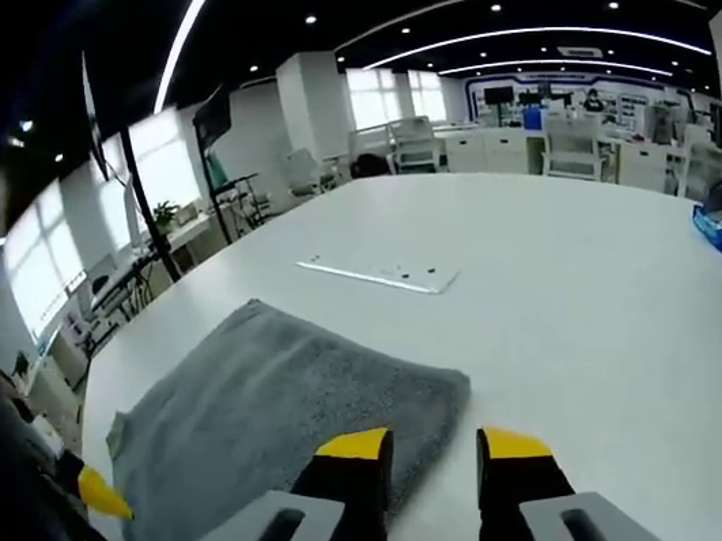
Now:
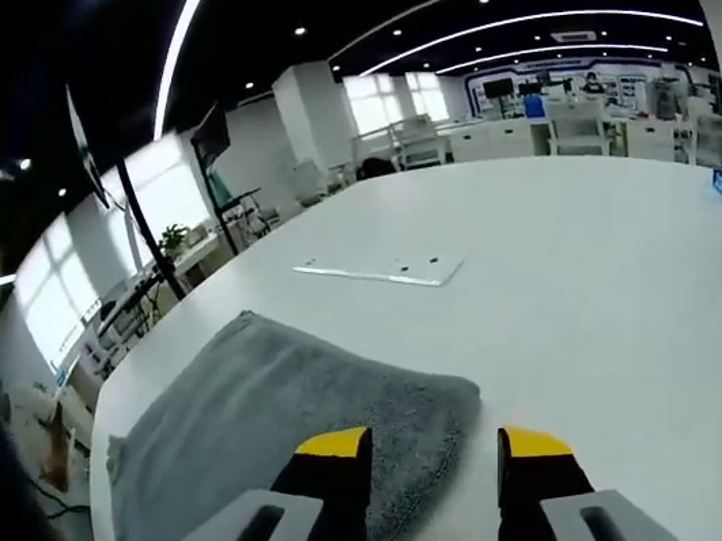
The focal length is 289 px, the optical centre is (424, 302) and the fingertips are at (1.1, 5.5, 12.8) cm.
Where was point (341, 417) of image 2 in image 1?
[359, 399]
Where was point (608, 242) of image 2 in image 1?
[587, 268]
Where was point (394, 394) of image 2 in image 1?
[403, 382]
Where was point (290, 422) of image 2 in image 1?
[313, 402]
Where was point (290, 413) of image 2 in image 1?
[313, 395]
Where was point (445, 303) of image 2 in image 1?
[441, 310]
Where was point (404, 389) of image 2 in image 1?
[411, 378]
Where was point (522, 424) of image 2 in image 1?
[503, 426]
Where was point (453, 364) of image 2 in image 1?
[449, 361]
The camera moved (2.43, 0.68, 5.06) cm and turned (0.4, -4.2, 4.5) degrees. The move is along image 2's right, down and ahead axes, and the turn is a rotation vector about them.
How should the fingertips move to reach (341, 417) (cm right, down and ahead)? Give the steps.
Same point in image 1: (359, 399)
Lens distortion: small
Without the rotation = (359, 399) rotated by (-0.4, 4.2, -4.5) degrees = (389, 404)
Parallax in x = 389 - 341 = 48 px
Pixels from centre = 389 - 424 = -35 px
Depth = (focal length * move right - pixels from centre * move ahead) / parallax = (289 * 2.43 - (-35) * 5.06) / 48 = (702.27 - (-177.1)) / 48 = 879.37 / 48 = 18.3 cm
Right of the camera: about -5.7 cm
Down from the camera: about 8.0 cm
Offset = (right, down, depth) - fingertips = (-5.7, 8.0, 18.3) - (1.1, 5.5, 12.8) = (-6.8, 2.5, 5.5) cm
Would closing now pinch that exact spot? no
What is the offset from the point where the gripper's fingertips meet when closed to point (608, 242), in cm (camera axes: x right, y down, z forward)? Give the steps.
Same point in image 1: (587, 268)
Lens distortion: too large to triangulate
Depth: about 25.8 cm
Right of the camera: about 19.5 cm
Down from the camera: about -6.4 cm
Offset = (right, down, depth) - fingertips = (19.5, -6.4, 25.8) - (1.1, 5.5, 12.8) = (18.4, -11.9, 13.0) cm
Would closing now pinch that exact spot? no
